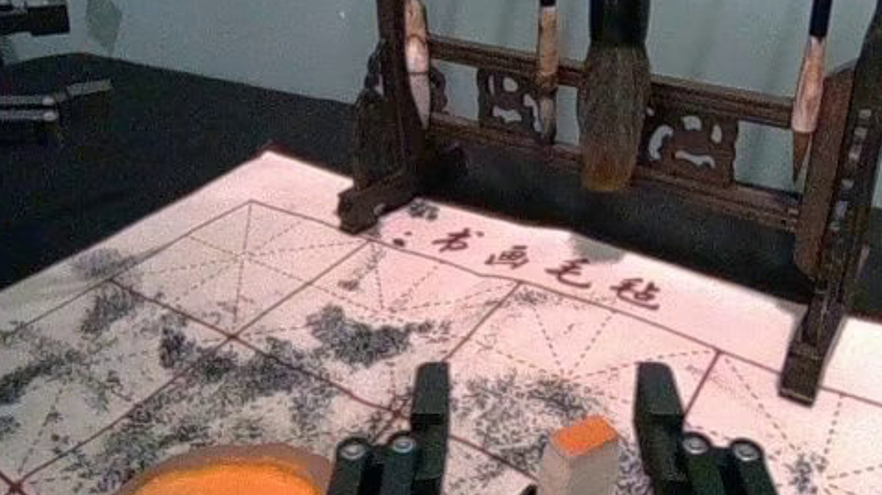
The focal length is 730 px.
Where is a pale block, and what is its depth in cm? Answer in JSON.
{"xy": [581, 475], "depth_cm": 17.7}
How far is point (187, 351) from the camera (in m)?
0.332
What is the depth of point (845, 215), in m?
0.279
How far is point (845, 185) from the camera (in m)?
0.274
